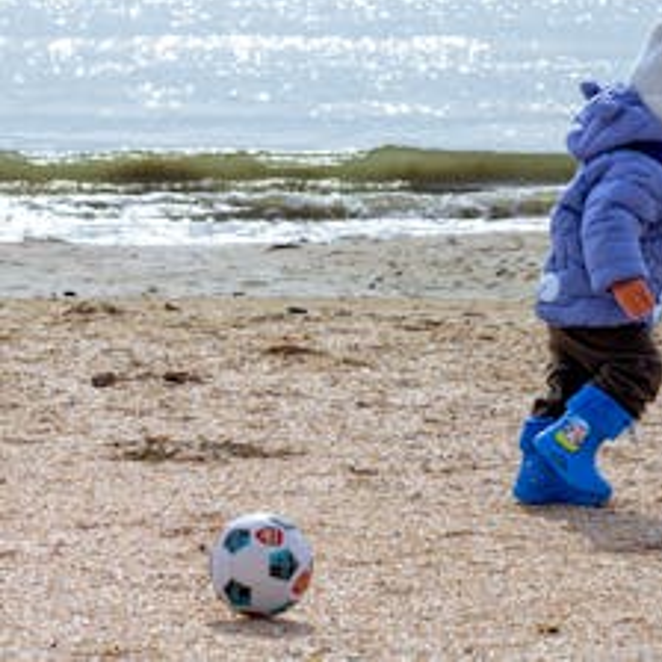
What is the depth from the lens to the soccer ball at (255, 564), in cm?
1094.4
